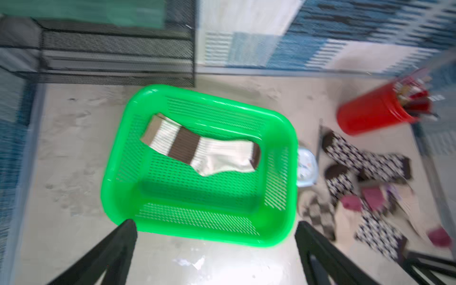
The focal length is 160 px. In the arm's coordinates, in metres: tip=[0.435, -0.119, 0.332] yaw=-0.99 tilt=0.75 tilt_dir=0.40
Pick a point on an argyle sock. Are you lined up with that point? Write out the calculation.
Argyle sock: at (212, 156)
Going straight down, the gripper lands at: (199, 196)
Gap right in the image ≈ 0.028 m
Gap up in the image ≈ 0.087 m
Image right, in the arm's axes = (cos(yaw), sin(yaw)) = (cos(-0.99), sin(-0.99)) = (0.549, -0.836)
Image up, in the arm's axes = (-sin(yaw), cos(yaw)) = (0.836, 0.549)
Move = gap right × image right + gap up × image up = 0.028 × (0.549, -0.836) + 0.087 × (0.836, 0.549) = (0.088, 0.024) m
Target = tip + move = (0.435, -0.119) + (0.088, 0.024) = (0.523, -0.095) m
Length of the move = √(0.088² + 0.024²) = 0.091 m
Lined up (within 0.02 m)? 0.091 ≥ 0.02, so no
